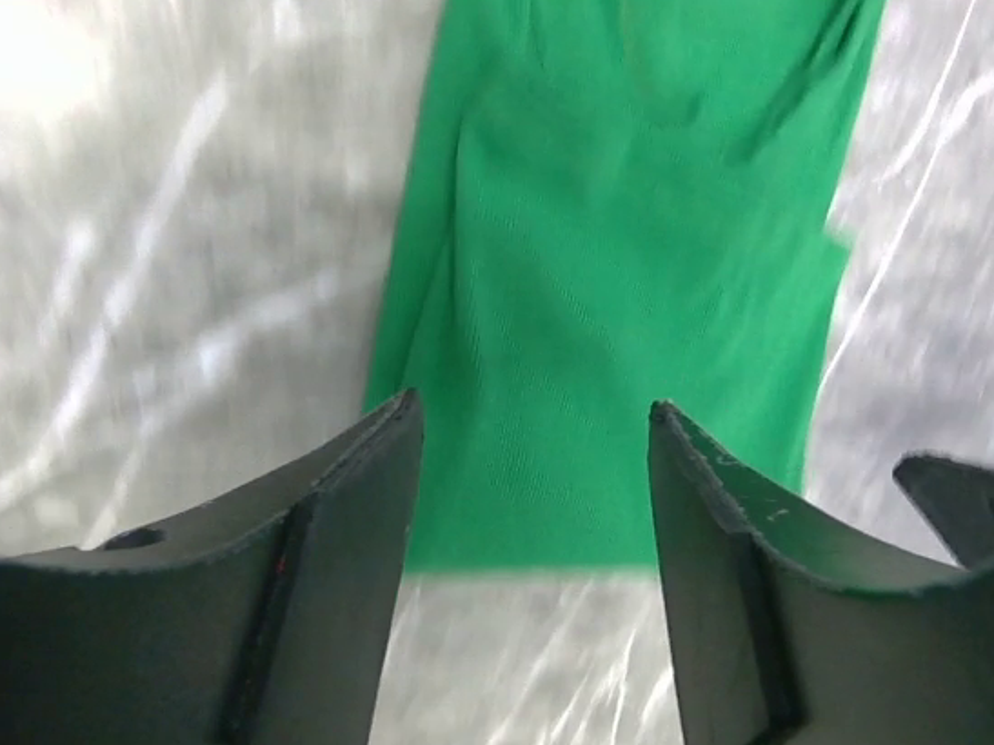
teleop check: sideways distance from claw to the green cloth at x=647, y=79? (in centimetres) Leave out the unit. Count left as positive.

-3.4

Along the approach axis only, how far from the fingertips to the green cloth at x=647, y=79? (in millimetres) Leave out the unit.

145

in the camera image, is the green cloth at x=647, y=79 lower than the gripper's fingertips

no

